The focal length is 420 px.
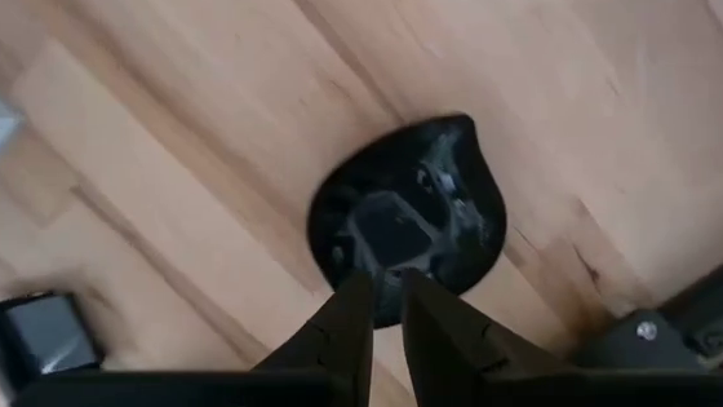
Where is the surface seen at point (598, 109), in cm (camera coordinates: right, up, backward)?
(11.0, 4.4, -19.8)

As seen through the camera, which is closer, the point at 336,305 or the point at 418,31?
the point at 336,305

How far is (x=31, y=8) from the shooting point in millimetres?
184

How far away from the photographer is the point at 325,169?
20.3 centimetres

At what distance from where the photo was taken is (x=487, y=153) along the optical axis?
0.663 feet

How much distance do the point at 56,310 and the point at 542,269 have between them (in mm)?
258

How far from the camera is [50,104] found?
0.636 ft

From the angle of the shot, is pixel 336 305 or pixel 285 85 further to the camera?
pixel 285 85

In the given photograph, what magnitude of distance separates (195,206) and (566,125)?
0.183 meters

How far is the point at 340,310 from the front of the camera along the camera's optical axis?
0.077m

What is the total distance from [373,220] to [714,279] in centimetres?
17.8

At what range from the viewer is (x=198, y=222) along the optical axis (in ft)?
0.684

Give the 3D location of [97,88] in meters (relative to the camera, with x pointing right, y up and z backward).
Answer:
(-0.124, 0.054, -0.193)

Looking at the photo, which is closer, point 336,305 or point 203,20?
point 336,305

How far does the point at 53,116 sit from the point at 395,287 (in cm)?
18.1

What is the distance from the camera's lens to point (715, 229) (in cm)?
21.2

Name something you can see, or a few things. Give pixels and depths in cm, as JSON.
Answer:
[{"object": "square plate", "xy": [30, 337], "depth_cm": 21.9}]

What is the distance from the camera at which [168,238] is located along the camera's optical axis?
0.210 m
